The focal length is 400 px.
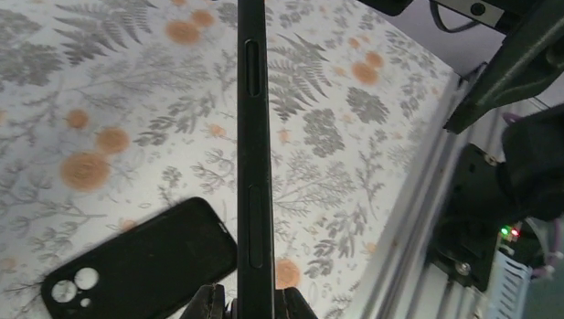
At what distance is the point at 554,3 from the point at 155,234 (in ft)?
0.97

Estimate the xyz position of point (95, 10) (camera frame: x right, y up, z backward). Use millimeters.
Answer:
(-211, 169, -429)

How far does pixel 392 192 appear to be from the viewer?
1.523ft

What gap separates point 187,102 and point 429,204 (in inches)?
11.81

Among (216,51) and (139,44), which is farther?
(216,51)

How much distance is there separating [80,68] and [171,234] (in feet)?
0.65

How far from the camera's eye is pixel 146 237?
0.32 metres

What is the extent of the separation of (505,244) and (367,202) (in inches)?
7.18

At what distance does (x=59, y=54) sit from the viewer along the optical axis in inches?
15.02

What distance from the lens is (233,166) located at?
1.305ft

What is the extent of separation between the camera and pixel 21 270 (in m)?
0.28

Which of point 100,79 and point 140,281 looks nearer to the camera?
point 140,281

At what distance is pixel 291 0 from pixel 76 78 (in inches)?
13.16

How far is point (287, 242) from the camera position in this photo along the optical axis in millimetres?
378

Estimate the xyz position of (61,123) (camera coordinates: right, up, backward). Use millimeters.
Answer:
(-203, 33, -346)

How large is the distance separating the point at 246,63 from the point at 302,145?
1.141ft

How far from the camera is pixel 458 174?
1.679ft

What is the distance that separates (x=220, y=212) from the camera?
36.6 centimetres

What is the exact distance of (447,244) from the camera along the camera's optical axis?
1.447 feet

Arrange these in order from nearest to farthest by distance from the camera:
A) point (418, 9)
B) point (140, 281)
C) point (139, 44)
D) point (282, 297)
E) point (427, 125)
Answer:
point (282, 297) → point (140, 281) → point (139, 44) → point (427, 125) → point (418, 9)

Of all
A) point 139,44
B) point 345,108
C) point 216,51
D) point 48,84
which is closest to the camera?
point 48,84

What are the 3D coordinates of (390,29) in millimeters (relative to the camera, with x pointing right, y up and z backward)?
(169, 204, -642)

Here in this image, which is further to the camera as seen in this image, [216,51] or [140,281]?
[216,51]
